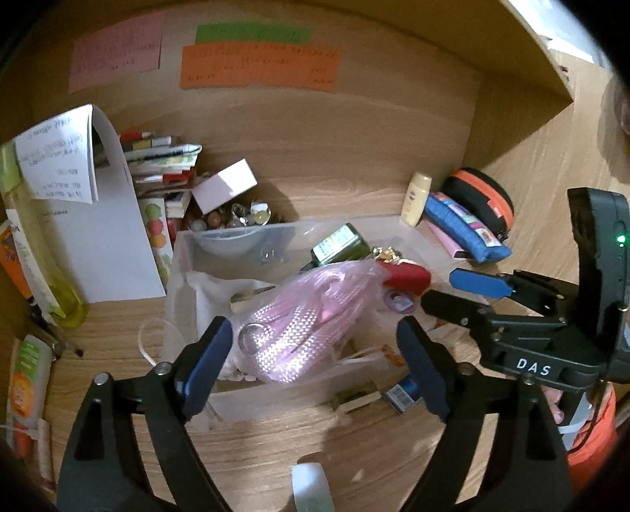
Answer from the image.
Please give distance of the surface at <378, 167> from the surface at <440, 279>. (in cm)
23.5
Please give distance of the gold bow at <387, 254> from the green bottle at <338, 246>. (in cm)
4.9
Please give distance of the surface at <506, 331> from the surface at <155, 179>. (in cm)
27.7
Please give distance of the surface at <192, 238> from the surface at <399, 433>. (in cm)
25.5
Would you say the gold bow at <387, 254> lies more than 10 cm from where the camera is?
yes
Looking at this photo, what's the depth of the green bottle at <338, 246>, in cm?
23.6
